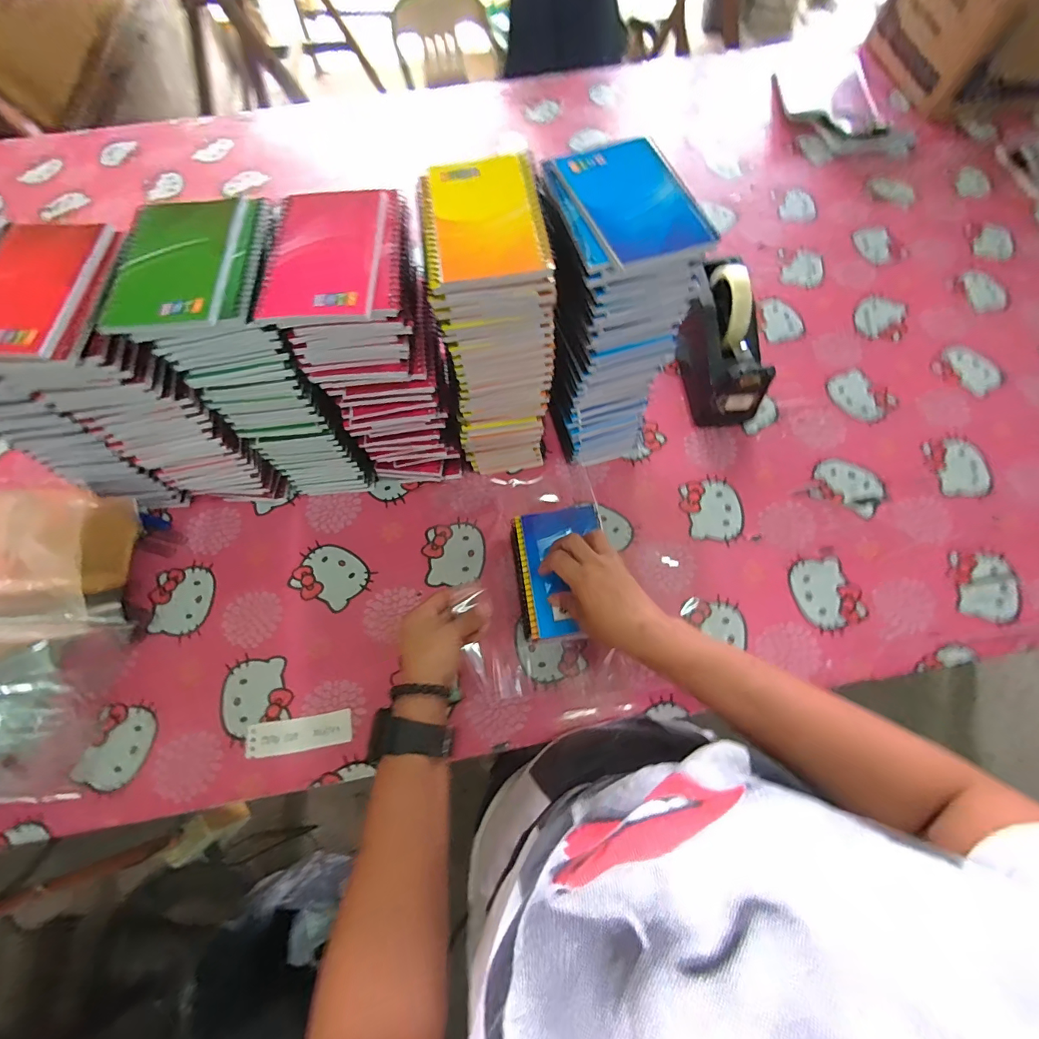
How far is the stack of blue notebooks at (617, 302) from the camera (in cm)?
46.1
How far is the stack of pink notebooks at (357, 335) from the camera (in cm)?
45.6
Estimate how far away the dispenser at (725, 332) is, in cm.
56.0
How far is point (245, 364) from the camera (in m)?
0.402
